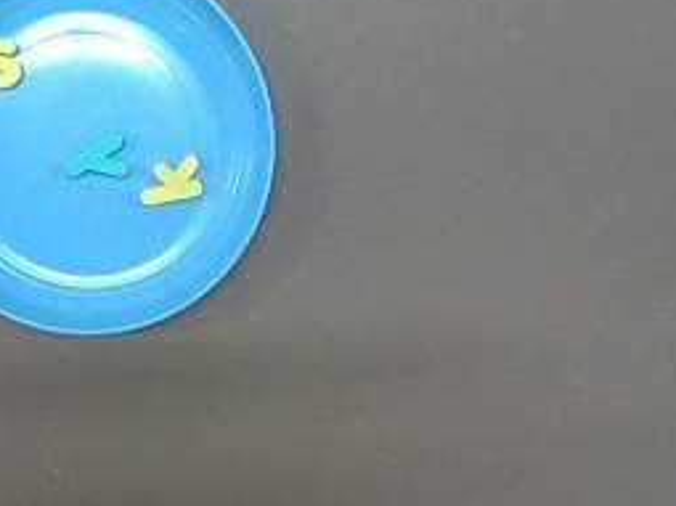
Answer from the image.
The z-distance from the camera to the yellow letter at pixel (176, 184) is 55.1 cm.
